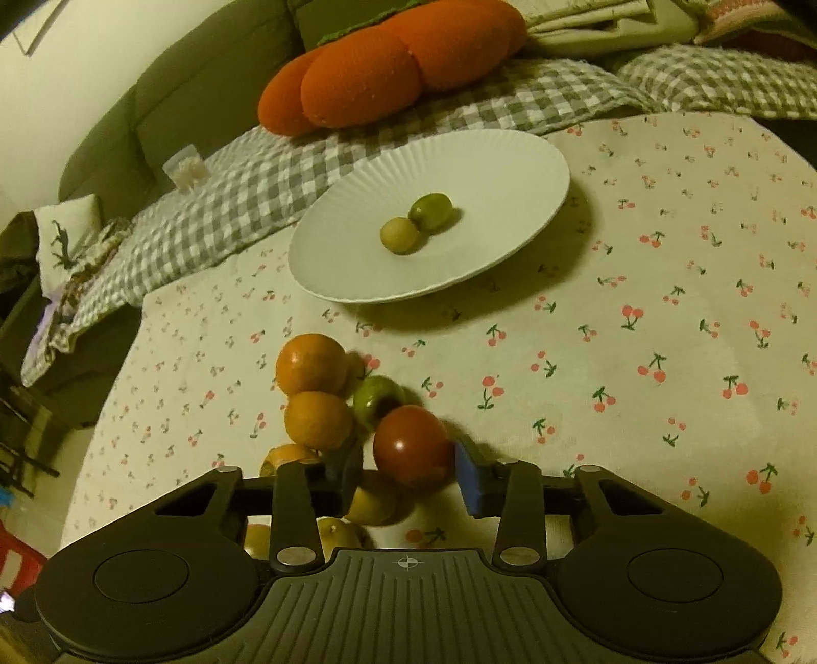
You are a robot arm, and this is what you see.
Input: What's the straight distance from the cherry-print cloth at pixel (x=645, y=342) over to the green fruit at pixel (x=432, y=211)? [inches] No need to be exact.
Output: My estimate is 7in.
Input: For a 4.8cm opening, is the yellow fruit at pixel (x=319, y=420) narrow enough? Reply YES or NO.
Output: YES.
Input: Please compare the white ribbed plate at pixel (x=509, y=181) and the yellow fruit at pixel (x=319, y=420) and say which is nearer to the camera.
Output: That's the yellow fruit.
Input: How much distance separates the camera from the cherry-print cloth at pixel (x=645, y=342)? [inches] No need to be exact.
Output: Approximately 6in.
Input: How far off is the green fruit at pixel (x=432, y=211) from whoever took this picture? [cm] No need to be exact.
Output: I'd say 26cm.
